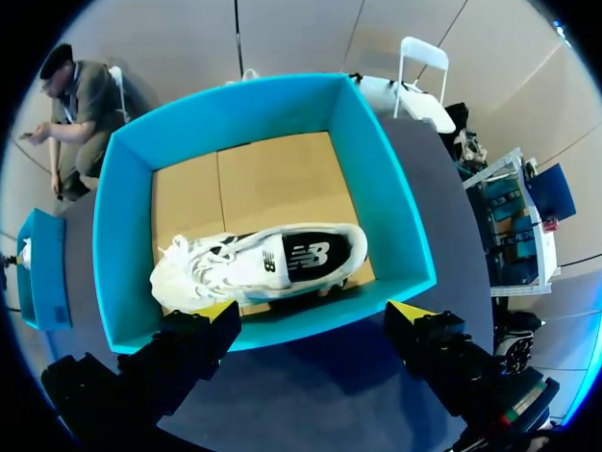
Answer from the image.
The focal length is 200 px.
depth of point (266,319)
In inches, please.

9 inches

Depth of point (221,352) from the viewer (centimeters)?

8 centimeters

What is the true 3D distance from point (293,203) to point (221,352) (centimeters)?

26 centimeters

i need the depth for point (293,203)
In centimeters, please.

32 centimeters

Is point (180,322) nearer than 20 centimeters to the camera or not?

yes

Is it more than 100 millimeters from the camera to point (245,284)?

yes

